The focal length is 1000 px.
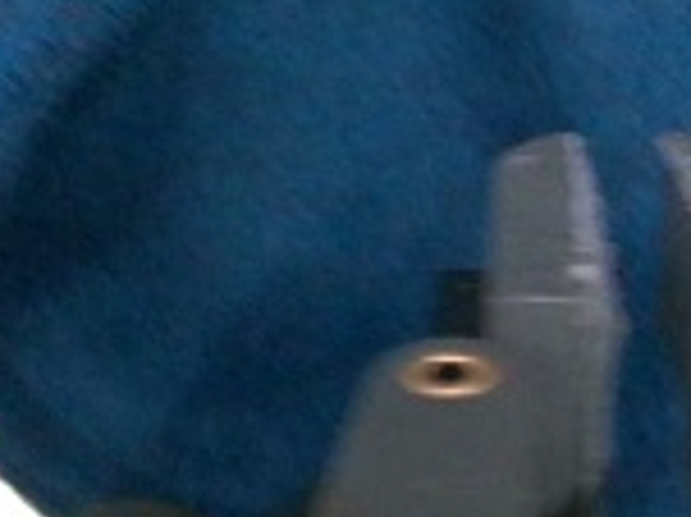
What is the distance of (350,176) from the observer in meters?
0.15

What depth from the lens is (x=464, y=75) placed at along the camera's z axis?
0.15 m

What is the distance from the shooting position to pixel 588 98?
5.61 inches

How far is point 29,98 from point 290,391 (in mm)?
51

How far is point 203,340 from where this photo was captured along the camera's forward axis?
0.14 meters

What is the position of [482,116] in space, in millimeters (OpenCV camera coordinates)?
(21, -21, 148)

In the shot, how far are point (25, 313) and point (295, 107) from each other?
0.04m

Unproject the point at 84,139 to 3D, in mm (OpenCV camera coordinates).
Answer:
(-35, -17, 145)

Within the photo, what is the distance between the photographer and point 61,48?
13.5cm

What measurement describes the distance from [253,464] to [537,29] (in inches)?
2.88

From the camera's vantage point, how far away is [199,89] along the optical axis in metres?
0.15

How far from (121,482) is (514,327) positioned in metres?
0.07

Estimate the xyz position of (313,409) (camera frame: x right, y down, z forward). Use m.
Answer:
(-0.004, 0.020, 0.139)

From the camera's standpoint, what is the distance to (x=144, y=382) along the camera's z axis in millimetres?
141

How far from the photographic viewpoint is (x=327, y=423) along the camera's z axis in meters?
0.14

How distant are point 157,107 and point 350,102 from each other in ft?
0.09

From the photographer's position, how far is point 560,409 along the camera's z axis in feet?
0.25

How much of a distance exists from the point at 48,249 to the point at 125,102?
0.02 metres
